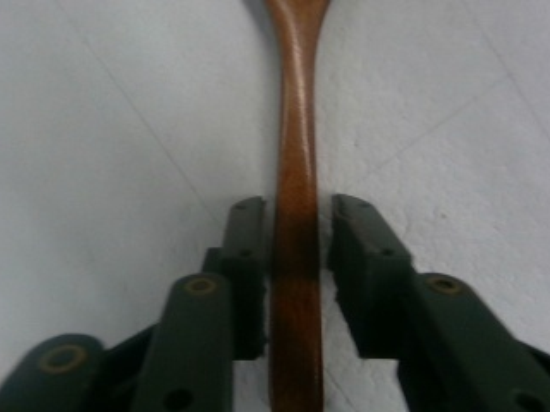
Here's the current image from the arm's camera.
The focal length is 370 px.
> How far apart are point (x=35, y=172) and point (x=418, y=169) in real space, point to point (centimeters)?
11.0 cm
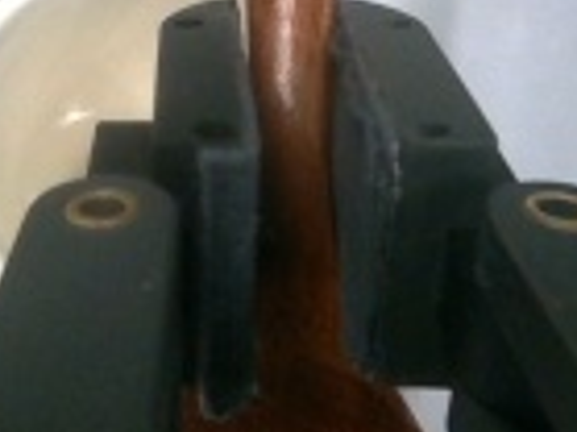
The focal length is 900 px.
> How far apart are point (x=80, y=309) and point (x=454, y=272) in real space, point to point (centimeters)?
3.8 cm
